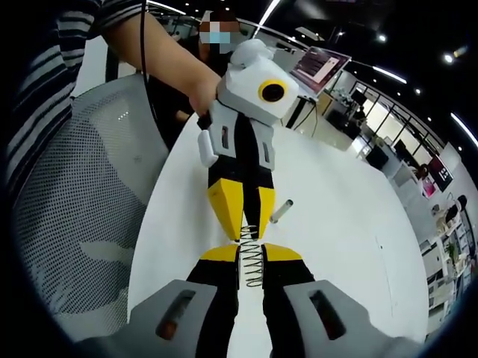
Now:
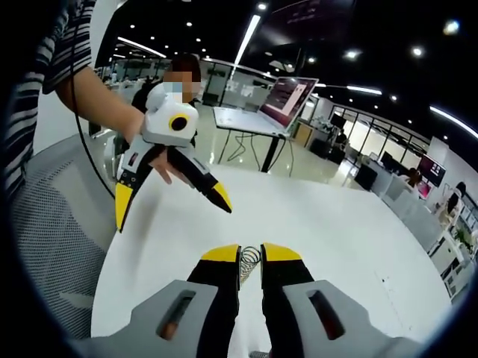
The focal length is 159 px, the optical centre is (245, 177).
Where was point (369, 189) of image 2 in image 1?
[379, 169]
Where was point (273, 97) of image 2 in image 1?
[305, 63]
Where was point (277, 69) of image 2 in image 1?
[303, 36]
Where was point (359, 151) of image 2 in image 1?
[375, 131]
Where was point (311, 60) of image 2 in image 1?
[340, 33]
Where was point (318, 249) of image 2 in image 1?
[335, 203]
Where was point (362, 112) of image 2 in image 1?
[384, 95]
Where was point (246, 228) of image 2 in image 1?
[280, 174]
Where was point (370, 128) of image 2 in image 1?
[389, 113]
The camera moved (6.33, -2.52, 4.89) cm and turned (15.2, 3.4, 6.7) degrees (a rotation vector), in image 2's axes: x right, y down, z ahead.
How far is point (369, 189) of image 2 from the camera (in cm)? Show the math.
In image 1: (379, 169)
Lens distortion: too large to triangulate
Depth by eye ≈ 342.9 cm
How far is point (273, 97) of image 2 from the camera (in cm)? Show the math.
In image 1: (305, 63)
Lens distortion: too large to triangulate
Depth by eye ≈ 70.8 cm
